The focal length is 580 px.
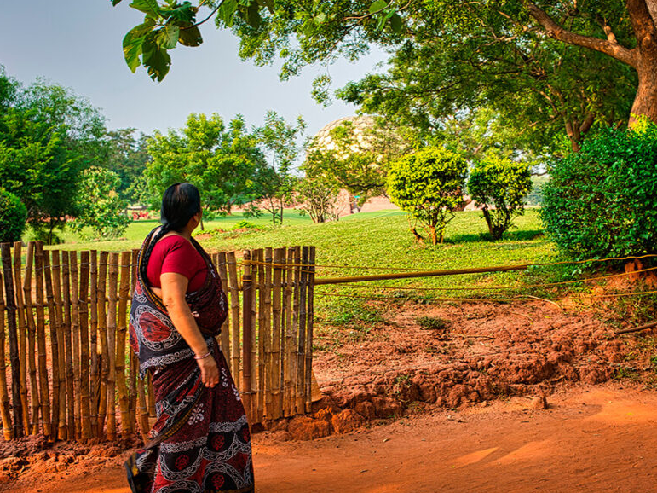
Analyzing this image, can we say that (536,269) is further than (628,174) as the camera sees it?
Yes

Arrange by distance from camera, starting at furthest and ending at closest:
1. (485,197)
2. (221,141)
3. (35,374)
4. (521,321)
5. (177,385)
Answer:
(221,141)
(485,197)
(521,321)
(35,374)
(177,385)

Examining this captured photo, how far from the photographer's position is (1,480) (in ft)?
12.5

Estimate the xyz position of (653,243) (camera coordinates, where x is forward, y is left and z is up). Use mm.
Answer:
(7857, -4505, 42)

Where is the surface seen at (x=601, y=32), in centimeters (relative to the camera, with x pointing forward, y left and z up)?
(1461, -695, 543)

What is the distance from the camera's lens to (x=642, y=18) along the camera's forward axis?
10.4 metres

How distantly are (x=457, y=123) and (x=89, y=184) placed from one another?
16.3 meters

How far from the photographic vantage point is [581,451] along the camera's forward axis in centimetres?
417

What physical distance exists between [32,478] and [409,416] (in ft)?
9.58

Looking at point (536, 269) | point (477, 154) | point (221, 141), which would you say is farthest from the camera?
point (221, 141)

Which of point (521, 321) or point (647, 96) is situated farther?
point (647, 96)

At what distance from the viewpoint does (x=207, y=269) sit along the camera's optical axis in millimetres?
3174

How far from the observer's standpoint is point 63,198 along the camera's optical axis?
24.5m

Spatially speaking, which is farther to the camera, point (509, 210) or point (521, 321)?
point (509, 210)

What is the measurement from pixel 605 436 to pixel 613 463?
56 centimetres

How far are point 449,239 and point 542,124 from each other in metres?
6.62

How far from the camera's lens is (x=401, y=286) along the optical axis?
965 cm

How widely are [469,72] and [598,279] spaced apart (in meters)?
8.09

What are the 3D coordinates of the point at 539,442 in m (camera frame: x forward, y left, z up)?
(4.39, -1.64, -1.52)

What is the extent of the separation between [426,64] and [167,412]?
13.5 meters

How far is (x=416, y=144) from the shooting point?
20.2m

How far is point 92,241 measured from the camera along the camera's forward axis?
80.1 ft

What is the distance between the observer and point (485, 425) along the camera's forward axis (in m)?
4.84
